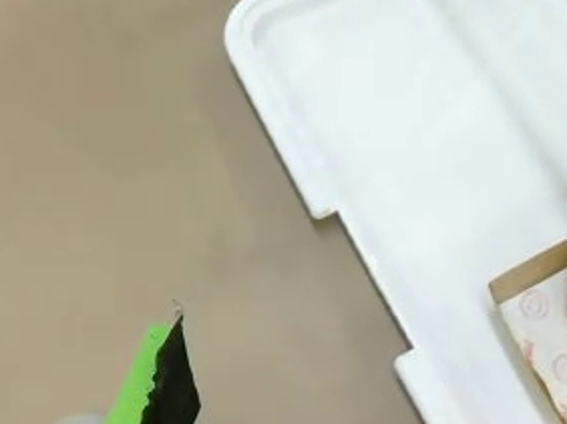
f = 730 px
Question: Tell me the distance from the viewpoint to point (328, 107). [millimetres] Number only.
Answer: 493

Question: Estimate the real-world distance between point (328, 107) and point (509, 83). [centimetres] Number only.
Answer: 13.1

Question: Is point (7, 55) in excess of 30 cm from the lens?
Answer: yes

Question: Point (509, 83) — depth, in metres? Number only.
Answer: 0.493

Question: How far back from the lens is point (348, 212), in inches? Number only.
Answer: 17.6

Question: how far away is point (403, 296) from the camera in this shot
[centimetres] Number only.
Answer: 43.5

